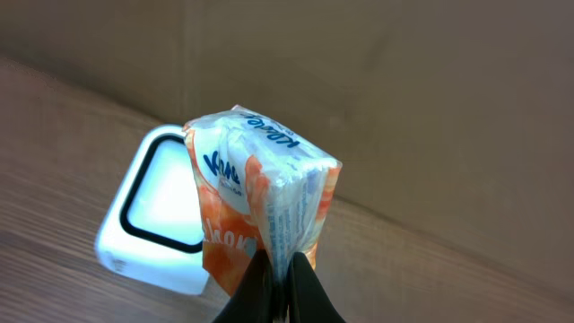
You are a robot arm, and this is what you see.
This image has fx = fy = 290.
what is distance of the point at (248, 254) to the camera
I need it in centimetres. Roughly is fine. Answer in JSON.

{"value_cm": 10}

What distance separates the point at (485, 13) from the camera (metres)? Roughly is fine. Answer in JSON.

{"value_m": 0.17}

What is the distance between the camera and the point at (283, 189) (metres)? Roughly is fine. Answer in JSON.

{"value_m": 0.07}

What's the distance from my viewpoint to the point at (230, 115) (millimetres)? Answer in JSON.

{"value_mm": 96}

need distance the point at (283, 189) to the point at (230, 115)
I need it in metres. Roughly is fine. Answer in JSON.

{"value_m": 0.04}

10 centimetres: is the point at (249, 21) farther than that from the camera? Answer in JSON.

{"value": true}

